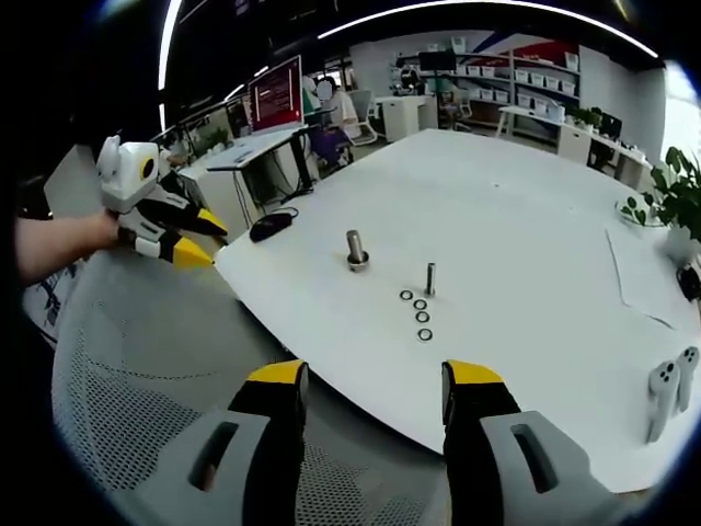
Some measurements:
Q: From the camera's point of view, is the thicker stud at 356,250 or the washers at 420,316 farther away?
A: The more distant is the thicker stud.
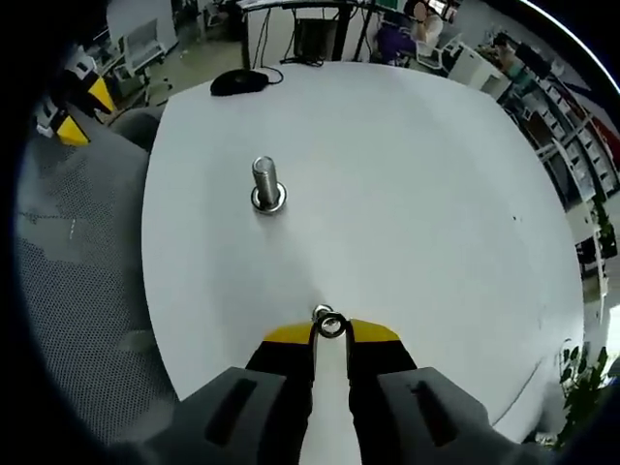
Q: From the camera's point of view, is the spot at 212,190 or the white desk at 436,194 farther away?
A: The more distant is the white desk at 436,194.
